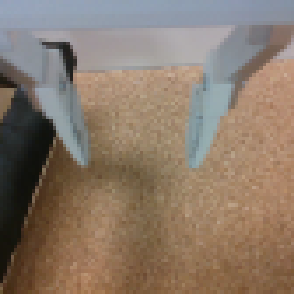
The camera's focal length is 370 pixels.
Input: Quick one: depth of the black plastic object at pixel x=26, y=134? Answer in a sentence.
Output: In this image, the depth of the black plastic object at pixel x=26, y=134 is roughly 20.0 centimetres.
